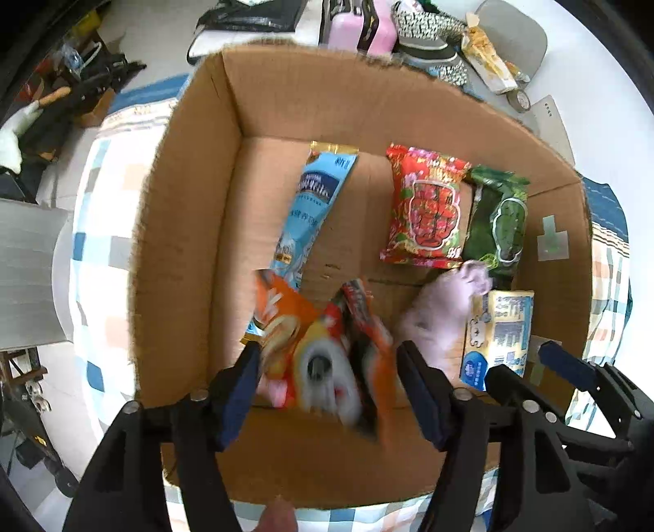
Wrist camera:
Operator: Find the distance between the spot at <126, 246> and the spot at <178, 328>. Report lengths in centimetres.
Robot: About 12.0 cm
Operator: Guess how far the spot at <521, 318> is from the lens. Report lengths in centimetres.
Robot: About 18.2 cm
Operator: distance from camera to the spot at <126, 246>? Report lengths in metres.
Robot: About 0.174 m
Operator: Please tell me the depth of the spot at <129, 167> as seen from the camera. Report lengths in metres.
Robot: About 0.173 m
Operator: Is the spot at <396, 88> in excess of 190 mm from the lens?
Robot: No
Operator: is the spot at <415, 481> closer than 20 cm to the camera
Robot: Yes
